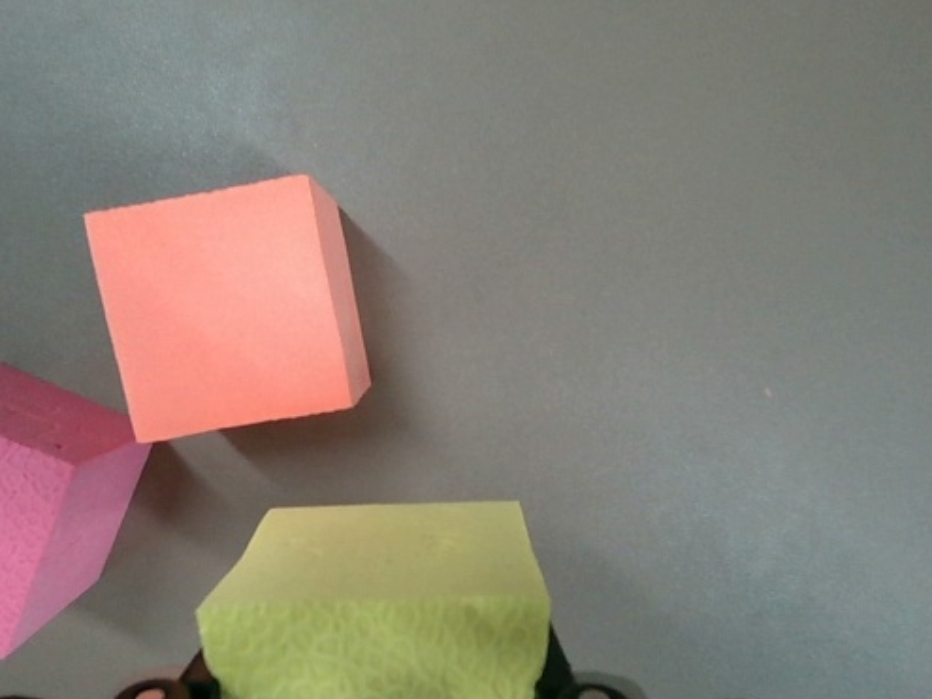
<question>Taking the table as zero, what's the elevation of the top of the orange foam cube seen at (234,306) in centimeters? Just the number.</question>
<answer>6</answer>
